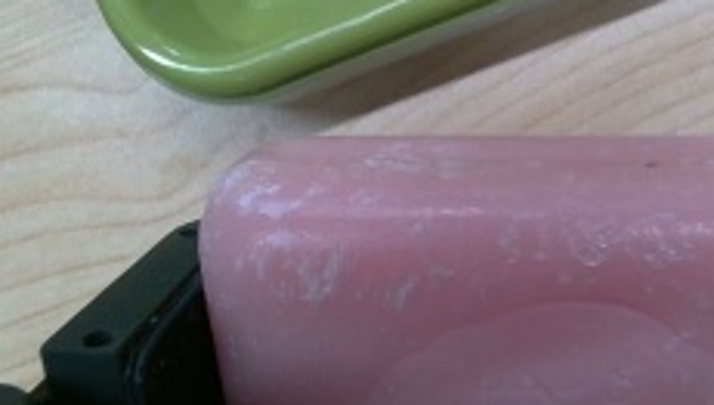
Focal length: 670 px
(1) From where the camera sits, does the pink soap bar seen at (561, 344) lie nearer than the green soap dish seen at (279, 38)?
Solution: yes
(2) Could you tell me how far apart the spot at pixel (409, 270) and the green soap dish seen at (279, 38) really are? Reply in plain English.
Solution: The estimated distance from the green soap dish seen at (279, 38) to the spot at pixel (409, 270) is 6.6 cm.
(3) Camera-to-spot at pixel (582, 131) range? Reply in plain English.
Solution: The spot at pixel (582, 131) appears at a camera distance of 14.5 cm.
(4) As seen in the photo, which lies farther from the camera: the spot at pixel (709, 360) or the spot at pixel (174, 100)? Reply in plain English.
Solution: Comparing how far the spot at pixel (709, 360) and the spot at pixel (174, 100) are from the camera, the farther is the spot at pixel (174, 100).
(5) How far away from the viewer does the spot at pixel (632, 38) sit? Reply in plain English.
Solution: Looking through the camera, the spot at pixel (632, 38) is about 14.1 cm away.
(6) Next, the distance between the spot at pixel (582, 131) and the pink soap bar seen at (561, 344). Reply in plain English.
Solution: As the crow flies, the spot at pixel (582, 131) to the pink soap bar seen at (561, 344) is 8.8 cm.
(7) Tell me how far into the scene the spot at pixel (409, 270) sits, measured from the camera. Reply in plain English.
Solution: Looking through the camera, the spot at pixel (409, 270) is about 6.8 cm away.
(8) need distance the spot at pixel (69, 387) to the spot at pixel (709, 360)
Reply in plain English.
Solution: As the crow flies, the spot at pixel (69, 387) to the spot at pixel (709, 360) is 6.6 cm.
